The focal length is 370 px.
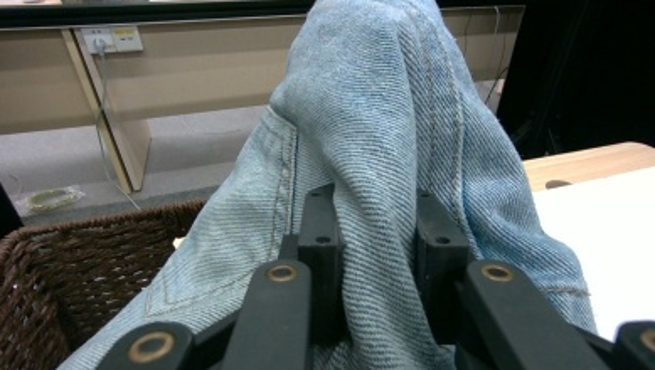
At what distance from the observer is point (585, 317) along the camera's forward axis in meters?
0.088

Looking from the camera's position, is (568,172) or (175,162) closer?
(568,172)

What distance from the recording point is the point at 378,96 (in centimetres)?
9.5

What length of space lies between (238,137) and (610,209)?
1.978 metres

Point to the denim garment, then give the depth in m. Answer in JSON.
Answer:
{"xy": [384, 147], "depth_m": 0.090}

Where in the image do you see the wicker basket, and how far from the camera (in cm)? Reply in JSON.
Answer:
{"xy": [71, 266], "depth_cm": 26.0}

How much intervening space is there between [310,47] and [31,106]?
1.717 meters

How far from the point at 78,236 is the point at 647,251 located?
1.825ft

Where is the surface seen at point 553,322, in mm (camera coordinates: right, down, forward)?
(36, 22, 57)

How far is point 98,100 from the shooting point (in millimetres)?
1448

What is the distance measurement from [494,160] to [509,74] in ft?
4.830

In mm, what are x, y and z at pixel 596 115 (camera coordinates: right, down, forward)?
(961, -249, 1271)

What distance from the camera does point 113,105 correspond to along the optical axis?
4.851ft

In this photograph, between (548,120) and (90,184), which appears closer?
(548,120)

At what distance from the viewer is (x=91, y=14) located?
91.8 cm

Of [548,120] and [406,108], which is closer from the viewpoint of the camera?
[406,108]

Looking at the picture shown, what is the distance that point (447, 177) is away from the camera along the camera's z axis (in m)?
0.104

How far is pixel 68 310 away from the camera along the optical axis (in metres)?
0.275

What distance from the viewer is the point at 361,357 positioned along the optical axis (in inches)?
3.04
